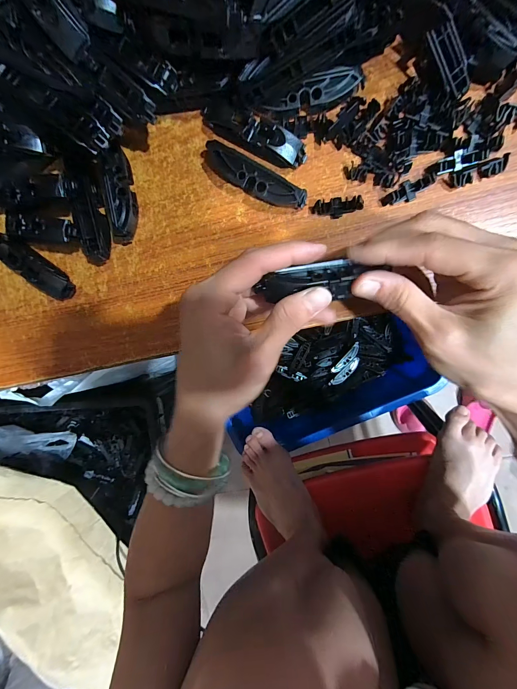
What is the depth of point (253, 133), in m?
0.20
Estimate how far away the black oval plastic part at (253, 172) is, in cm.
21.2
